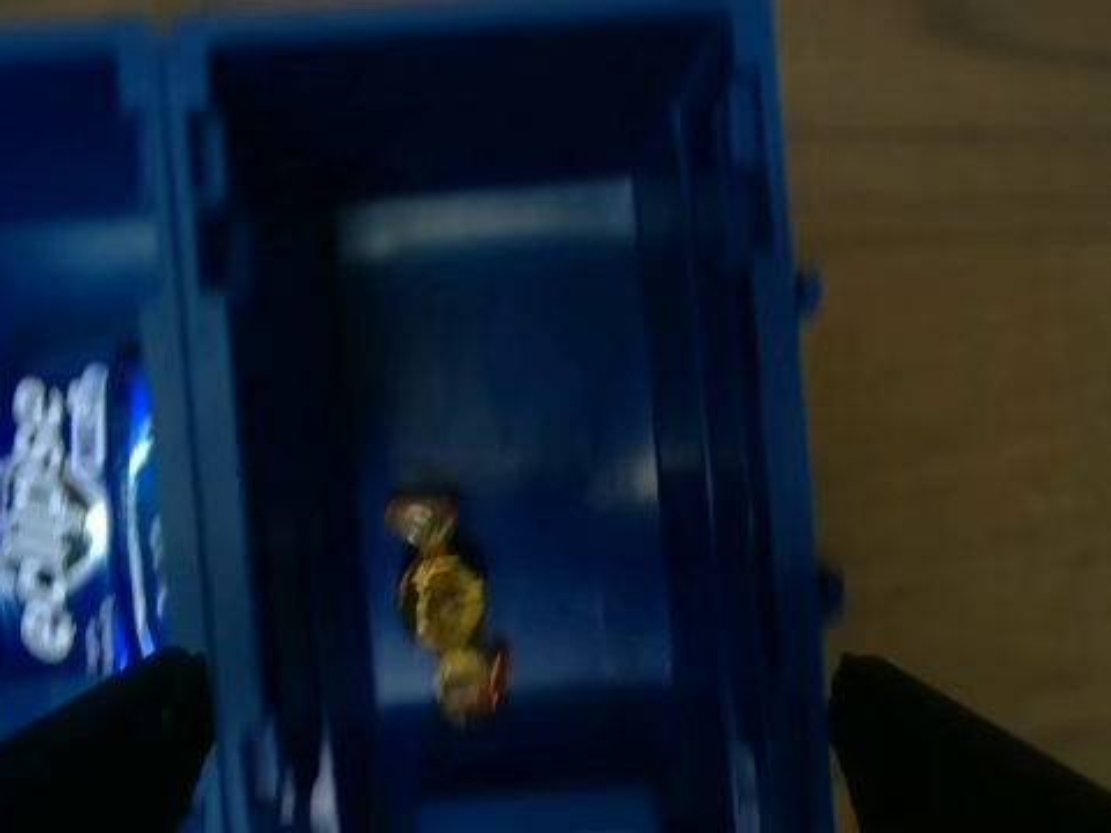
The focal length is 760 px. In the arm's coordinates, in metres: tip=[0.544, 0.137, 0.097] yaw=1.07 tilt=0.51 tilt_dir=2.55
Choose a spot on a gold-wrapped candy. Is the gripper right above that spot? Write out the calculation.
Gold-wrapped candy: at (440, 595)
Going straight down, the gripper lands at: (513, 546)
Gap right in the image ~ -0.017 m
Gap up in the image ~ -0.012 m
Image right, in the arm's axes = (cos(yaw), sin(yaw)) = (cos(1.07), sin(1.07)) = (0.480, 0.877)
Image up, in the arm's axes = (-sin(yaw), cos(yaw)) = (-0.877, 0.480)
Move = gap right * image right + gap up * image up = -0.017 * (0.480, 0.877) + (-0.012) * (-0.877, 0.480) = (0.002, -0.021) m
Target = tip + move = (0.544, 0.137) + (0.002, -0.021) = (0.546, 0.116) m
Distance to move = sqrt(0.002**2 + (-0.021)**2) = 0.021 m
Lined up (within 0.02 m)? 0.021 >= 0.02, so no
